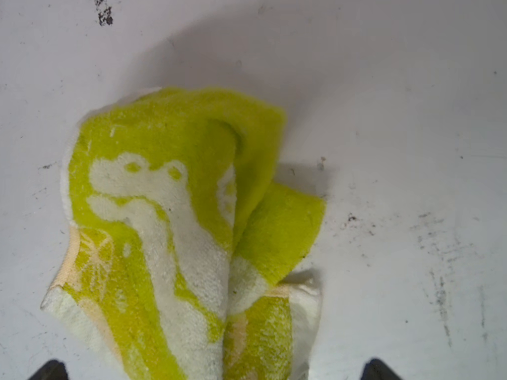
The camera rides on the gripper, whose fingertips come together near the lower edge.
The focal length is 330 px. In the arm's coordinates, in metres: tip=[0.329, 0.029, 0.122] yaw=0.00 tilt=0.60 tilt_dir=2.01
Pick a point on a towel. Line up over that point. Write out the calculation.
Towel: pixel (188, 235)
Spot straight below the gripper: (261, 300)
Offset right in the picture: about -0.024 m
Offset up in the picture: about 0.034 m
Picture right, in the arm's axes = (cos(yaw), sin(yaw)) = (cos(0.00), sin(0.00)) = (1.000, 0.000)
Picture up, in the arm's axes = (-sin(yaw), cos(yaw)) = (0.000, 1.000)
Move = offset right * picture right + offset up * picture up = -0.024 * (1.000, 0.000) + 0.034 * (0.000, 1.000) = (-0.024, 0.034) m
Target = tip + move = (0.329, 0.029) + (-0.024, 0.034) = (0.305, 0.063) m
Distance to move = sqrt((-0.024)^2 + 0.034^2) = 0.042 m
Lined up before moving (within 0.02 m)? 0.042 >= 0.02, so no
